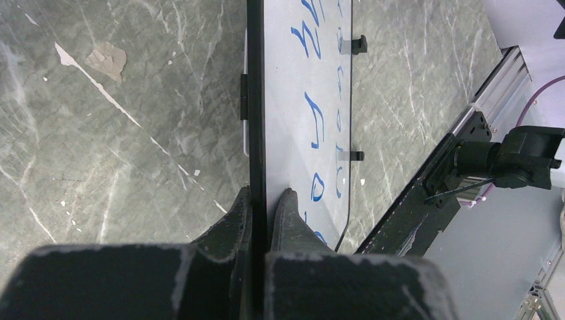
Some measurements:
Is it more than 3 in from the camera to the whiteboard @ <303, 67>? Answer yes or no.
Yes
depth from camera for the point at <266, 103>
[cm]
11.8 cm
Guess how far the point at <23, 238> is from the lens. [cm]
25.9 cm
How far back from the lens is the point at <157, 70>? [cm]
29.8 cm
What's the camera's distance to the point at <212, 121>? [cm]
32.7 cm
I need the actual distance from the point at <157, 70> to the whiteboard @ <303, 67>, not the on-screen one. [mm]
201 mm
